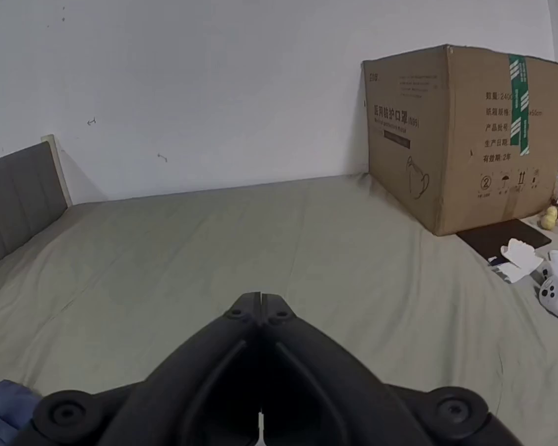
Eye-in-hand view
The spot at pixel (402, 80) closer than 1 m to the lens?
yes
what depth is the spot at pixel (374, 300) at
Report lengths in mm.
527
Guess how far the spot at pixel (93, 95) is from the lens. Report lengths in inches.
39.3
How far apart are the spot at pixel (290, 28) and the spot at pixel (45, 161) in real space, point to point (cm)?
128.0
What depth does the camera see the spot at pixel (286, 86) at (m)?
1.060
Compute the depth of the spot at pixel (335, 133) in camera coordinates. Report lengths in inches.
45.8
